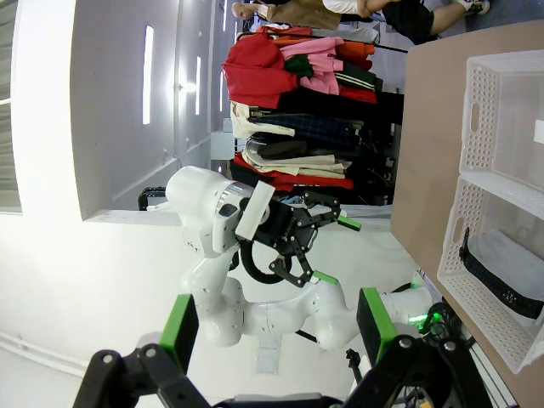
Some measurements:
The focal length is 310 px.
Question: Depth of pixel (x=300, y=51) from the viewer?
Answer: 157.7 cm

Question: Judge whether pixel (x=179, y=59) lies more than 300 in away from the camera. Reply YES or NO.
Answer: NO

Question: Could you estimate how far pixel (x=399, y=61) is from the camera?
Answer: 241.0 cm

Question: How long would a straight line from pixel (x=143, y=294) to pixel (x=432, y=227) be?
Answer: 201.9 cm

